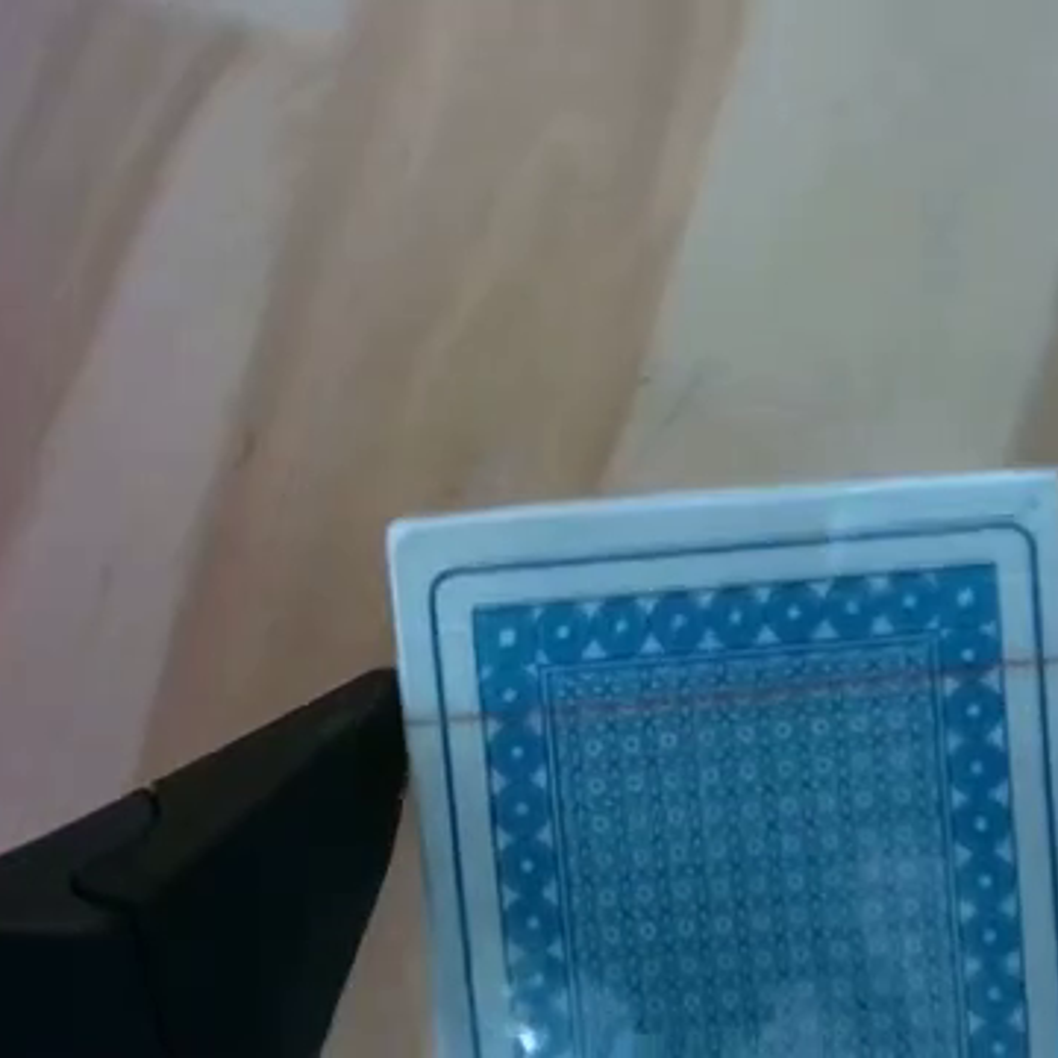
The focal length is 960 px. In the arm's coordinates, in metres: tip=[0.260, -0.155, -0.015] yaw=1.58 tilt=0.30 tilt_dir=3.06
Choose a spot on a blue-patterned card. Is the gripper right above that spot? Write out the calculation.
Blue-patterned card: pixel (739, 680)
Spot straight below the gripper: (733, 703)
Error right in the image ≈ -0.002 m
Error up in the image ≈ 0.006 m
Image right, in the arm's axes = (cos(yaw), sin(yaw)) = (cos(1.58), sin(1.58)) = (-0.009, 1.000)
Image up, in the arm's axes = (-sin(yaw), cos(yaw)) = (-1.000, -0.009)
Move = error right · image right + error up · image up = -0.002 · (-0.009, 1.000) + 0.006 · (-1.000, -0.009) = (-0.006, -0.002) m
Goal = tip + move = (0.260, -0.155) + (-0.006, -0.002) = (0.254, -0.157) m
Length of the move = √((-0.006)² + (-0.002)²) = 0.006 m
Lined up (within 0.02 m)? 0.006 < 0.02, so yes
